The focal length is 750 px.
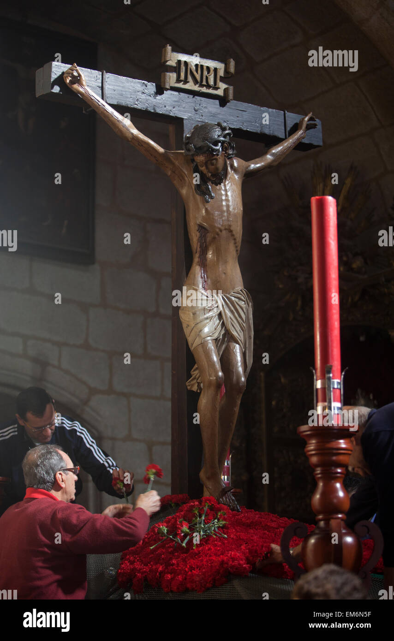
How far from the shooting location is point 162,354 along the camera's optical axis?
721 centimetres

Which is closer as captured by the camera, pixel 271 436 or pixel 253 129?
pixel 253 129

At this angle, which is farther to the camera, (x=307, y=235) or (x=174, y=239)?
(x=307, y=235)

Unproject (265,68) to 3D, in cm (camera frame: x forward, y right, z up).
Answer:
(697, 63, 234)

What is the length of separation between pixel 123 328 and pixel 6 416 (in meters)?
1.40

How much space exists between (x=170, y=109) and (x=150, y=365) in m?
3.59

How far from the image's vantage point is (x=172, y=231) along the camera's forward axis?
3.93 m

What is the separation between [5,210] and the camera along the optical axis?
6438mm

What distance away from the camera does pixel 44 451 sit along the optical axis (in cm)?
281

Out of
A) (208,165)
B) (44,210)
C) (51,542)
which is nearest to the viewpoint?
(51,542)

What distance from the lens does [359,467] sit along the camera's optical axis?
9.33ft

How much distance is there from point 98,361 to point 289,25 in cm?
341

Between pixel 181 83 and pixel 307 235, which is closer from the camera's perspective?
pixel 181 83

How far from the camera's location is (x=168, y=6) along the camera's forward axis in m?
6.79

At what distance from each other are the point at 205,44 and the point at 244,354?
14.4ft

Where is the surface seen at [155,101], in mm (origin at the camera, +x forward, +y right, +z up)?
(3855, -215, 1128)

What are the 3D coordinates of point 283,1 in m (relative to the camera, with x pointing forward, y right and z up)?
(6.45, 0.74, 2.74)

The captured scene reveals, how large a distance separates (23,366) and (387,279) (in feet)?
10.2

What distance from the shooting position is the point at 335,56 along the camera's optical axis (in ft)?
21.0

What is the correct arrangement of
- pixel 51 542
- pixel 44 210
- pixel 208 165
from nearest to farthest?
pixel 51 542, pixel 208 165, pixel 44 210

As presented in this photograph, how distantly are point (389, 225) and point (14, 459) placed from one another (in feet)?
11.2

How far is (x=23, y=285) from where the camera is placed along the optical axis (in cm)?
650

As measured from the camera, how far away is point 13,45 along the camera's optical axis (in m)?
6.60
